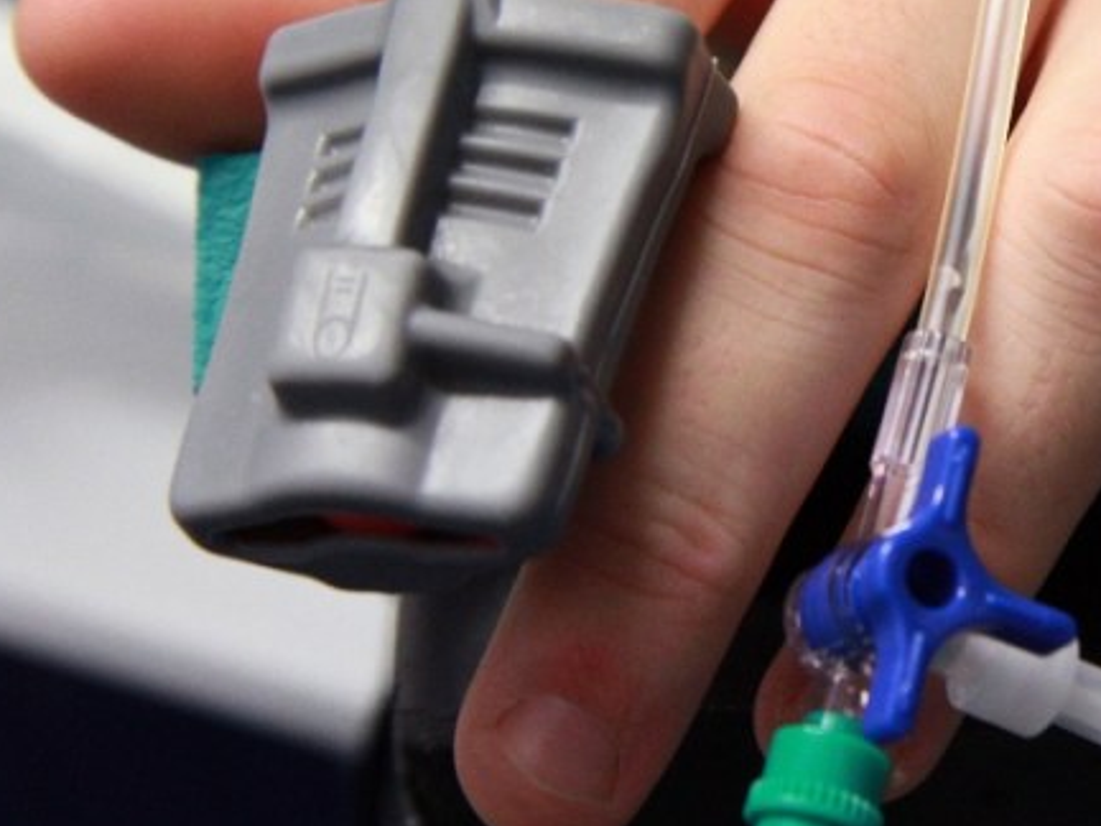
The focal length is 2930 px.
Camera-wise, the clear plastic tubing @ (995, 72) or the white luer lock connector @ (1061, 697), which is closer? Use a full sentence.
For the clear plastic tubing @ (995, 72) versus the white luer lock connector @ (1061, 697), closer to the camera is the white luer lock connector.

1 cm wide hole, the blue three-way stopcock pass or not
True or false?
False

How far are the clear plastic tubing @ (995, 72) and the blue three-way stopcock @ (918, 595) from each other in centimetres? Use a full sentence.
The real-world distance between the clear plastic tubing @ (995, 72) and the blue three-way stopcock @ (918, 595) is approximately 5.6 cm.

